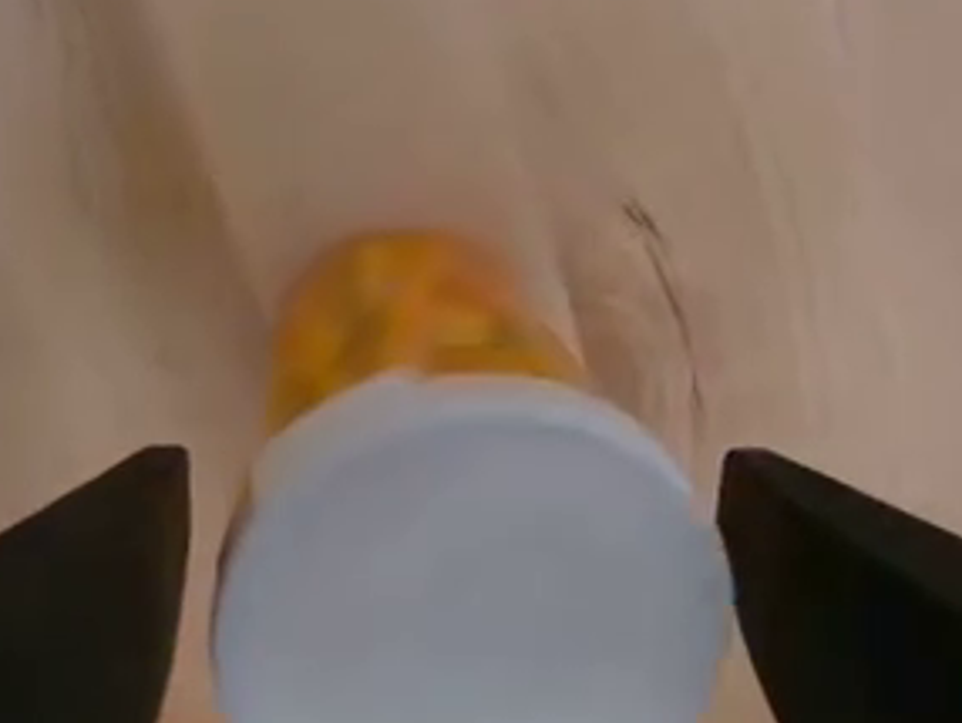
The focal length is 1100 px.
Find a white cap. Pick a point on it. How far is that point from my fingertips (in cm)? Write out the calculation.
Where the fingertips would meet: at (469, 488), depth ≈ 10.9 cm
White cap: at (475, 596), depth ≈ 9.3 cm
Ahead = object depth - fingertip depth = 9.3 - 10.9 = -1.6 cm
Right of the fingertips ≈ -0.1 cm
Down from the fingertips ≈ 0.7 cm
Total distance = sqrt(ahead^2 + right^2 + down^2) = sqrt((-1.6)^2 + (-0.1)^2 + 0.7^2) = 1.7 cm
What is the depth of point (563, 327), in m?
0.158
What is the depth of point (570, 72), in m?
0.147
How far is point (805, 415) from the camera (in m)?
0.165
